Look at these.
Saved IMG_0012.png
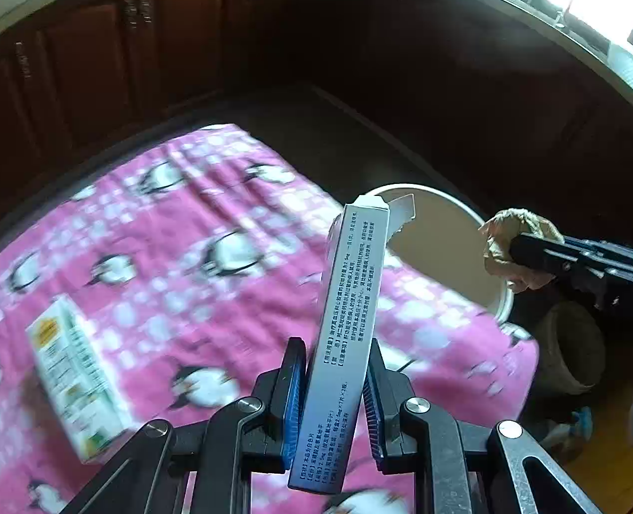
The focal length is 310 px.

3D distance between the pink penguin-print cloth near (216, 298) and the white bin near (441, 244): 424 mm
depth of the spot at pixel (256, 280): 248 mm
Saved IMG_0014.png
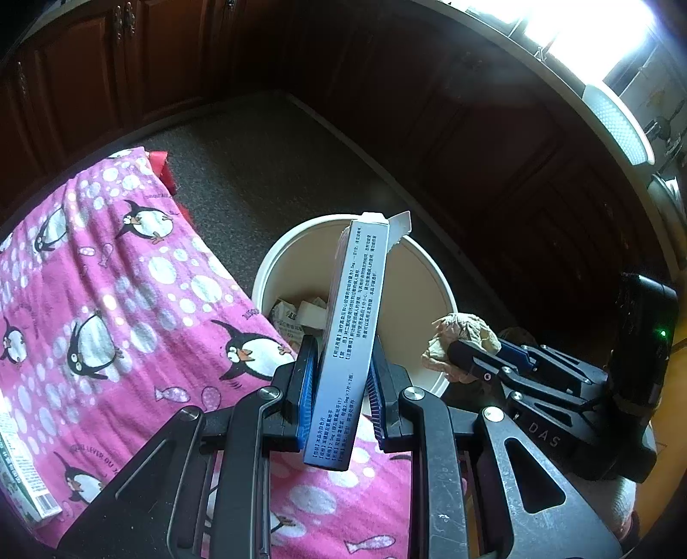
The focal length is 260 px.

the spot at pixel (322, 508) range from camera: 106 mm
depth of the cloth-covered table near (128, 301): 142 mm
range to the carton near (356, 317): 103 mm
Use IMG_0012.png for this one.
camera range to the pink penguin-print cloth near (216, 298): 235 mm
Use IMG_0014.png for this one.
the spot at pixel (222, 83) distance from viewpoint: 869 mm
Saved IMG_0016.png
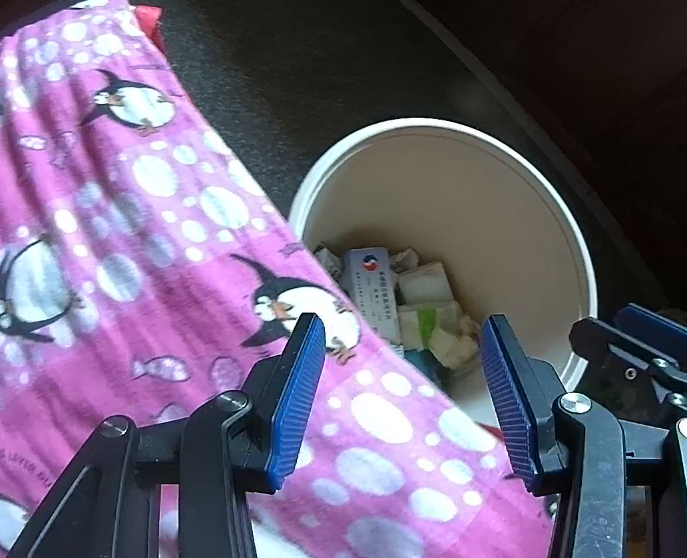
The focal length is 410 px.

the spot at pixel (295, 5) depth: 961 mm
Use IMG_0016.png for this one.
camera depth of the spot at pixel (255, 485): 71 mm
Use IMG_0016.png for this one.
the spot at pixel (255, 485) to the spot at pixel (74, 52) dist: 254 mm
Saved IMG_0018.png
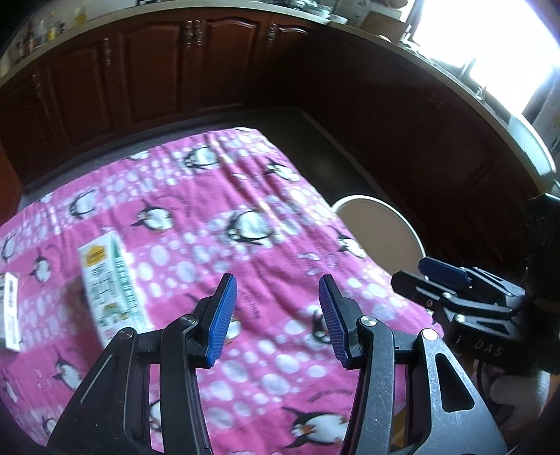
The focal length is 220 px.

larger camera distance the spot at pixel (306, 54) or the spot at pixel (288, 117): the spot at pixel (288, 117)
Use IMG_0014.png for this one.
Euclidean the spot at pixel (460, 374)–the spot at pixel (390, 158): 1009 mm
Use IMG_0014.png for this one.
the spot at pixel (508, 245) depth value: 820 mm
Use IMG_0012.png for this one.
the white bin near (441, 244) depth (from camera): 525 mm
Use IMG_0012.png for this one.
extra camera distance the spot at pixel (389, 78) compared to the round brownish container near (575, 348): 441 mm
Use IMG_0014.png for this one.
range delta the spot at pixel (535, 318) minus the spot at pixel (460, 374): 709 mm
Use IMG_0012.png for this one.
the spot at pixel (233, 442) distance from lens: 63 mm
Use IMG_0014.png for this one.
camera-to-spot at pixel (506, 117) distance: 569 mm
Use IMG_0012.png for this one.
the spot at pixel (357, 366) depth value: 97 mm
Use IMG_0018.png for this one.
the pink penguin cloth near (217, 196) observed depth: 260 mm
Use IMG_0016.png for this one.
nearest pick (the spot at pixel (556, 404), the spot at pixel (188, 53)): the spot at pixel (556, 404)
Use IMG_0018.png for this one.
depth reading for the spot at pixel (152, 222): 223 mm
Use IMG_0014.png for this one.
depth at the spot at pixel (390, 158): 990 mm
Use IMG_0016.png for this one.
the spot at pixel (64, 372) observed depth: 140 mm
